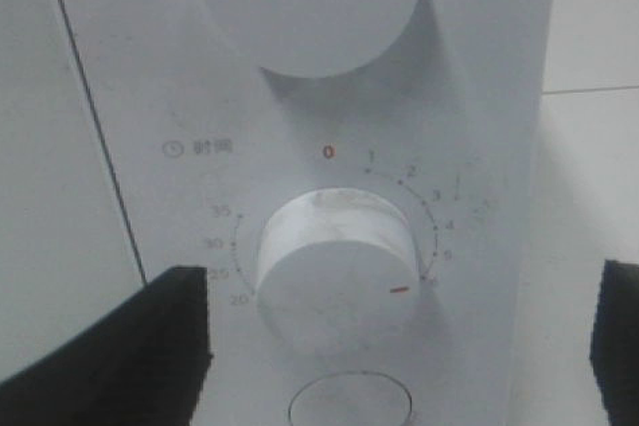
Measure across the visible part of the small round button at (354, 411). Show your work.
Actual size ~ 3.5 cm
Edges: (289, 411), (410, 411)
Size in pixels = 410 - 289 = 121 px
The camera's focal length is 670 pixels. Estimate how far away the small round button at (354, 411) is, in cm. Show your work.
Depth = focal length * actual size / size in pixels = 670 * 3.5 / 121 = 19.4 cm
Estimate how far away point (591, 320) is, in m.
0.285
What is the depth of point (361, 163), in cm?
14.9
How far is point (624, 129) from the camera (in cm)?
40.8
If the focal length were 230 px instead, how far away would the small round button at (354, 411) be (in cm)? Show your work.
Depth = focal length * actual size / size in pixels = 230 * 3.5 / 121 = 6.7 cm
